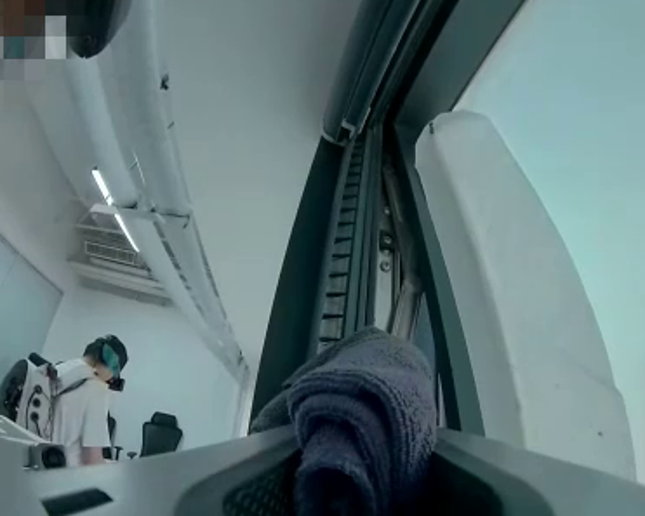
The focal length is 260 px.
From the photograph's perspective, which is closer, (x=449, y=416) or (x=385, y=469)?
(x=385, y=469)

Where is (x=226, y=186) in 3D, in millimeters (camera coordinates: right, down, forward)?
(-191, -143, 523)

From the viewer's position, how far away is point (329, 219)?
0.223 metres

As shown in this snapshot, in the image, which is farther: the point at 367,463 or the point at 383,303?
the point at 383,303

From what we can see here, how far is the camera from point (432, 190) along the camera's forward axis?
21.9cm

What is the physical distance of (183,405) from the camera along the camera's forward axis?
9.603 feet

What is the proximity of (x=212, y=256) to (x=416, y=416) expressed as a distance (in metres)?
0.760

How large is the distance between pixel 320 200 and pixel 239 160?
296 mm

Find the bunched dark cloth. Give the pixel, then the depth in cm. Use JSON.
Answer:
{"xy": [360, 426], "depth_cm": 7.0}

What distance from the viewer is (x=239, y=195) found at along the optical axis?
53.9 centimetres

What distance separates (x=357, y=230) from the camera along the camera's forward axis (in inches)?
8.03

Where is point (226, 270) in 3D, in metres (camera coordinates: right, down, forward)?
(-0.293, 0.033, 0.802)

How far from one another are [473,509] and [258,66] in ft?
1.507

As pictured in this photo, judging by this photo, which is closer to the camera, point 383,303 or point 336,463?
point 336,463

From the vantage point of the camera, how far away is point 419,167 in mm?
239

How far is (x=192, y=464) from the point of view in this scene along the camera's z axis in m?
0.060

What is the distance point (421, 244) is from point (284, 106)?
307mm

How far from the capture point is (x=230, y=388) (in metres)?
3.020
